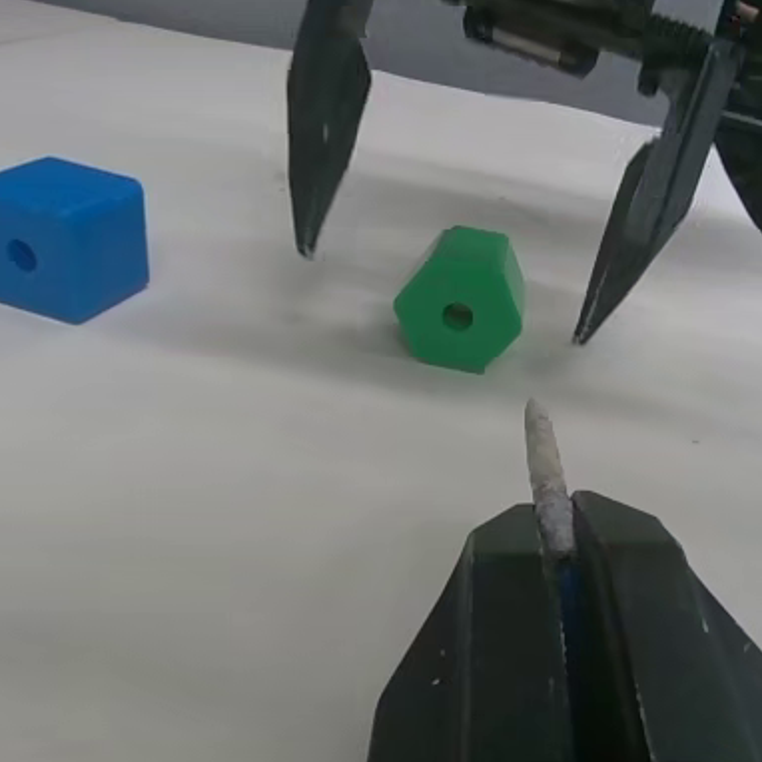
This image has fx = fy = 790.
| the green block near column 459, row 312 real width | 29 mm. |
